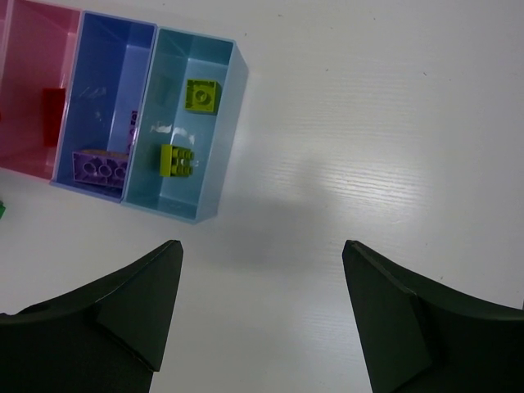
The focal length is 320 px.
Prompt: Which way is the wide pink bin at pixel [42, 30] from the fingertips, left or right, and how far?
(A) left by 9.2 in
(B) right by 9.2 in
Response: (A)

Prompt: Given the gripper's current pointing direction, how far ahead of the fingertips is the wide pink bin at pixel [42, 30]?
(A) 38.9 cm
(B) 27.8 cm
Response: (B)

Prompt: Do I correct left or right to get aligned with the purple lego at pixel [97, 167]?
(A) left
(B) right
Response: (A)

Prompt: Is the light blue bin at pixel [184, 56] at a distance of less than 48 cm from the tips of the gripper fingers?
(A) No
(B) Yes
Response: (B)

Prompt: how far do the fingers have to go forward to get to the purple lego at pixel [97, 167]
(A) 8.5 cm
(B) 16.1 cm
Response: (B)

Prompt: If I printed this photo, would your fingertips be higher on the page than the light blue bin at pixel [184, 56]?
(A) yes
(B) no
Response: (B)

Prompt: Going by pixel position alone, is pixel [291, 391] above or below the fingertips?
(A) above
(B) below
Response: (B)

